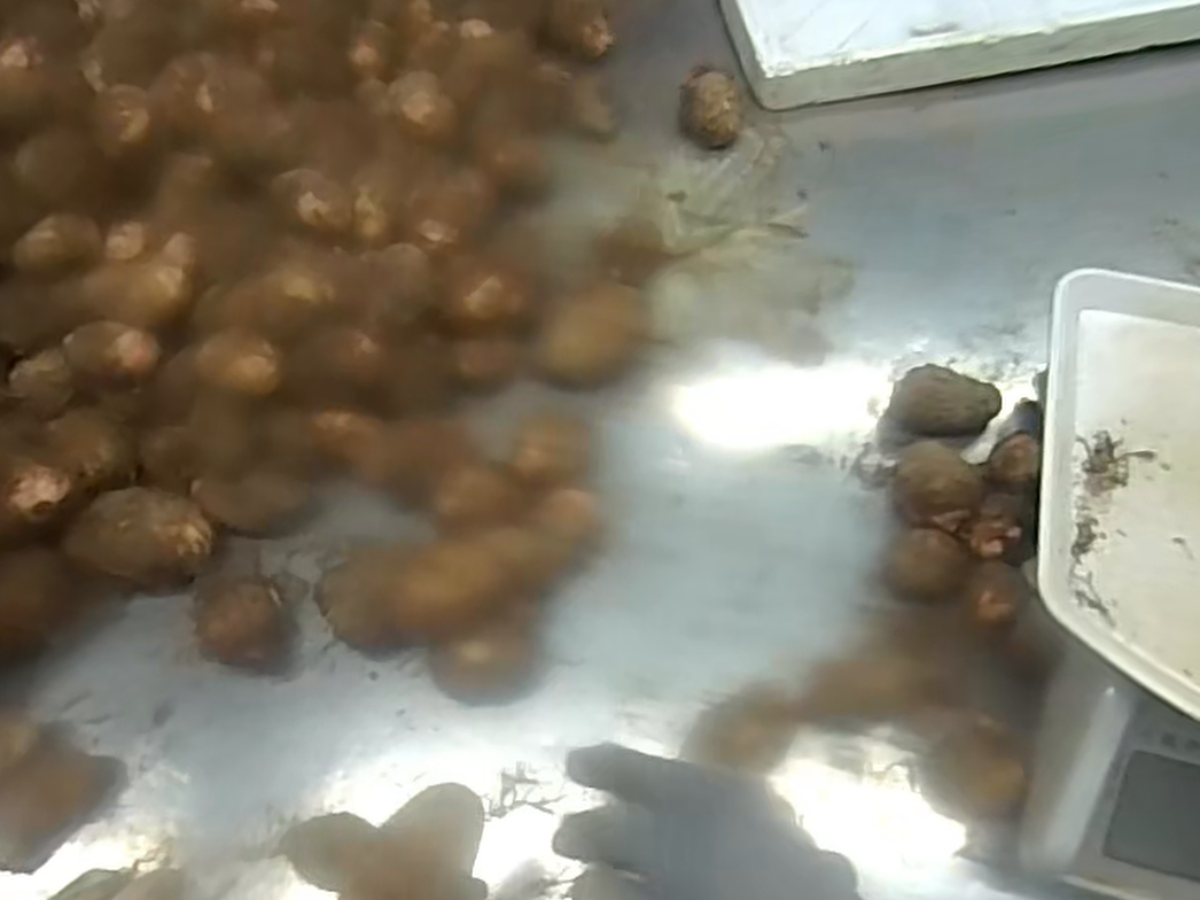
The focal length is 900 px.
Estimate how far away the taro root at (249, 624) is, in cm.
50.2
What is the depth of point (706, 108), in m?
0.654
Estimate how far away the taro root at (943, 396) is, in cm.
54.6
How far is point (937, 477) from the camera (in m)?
0.494
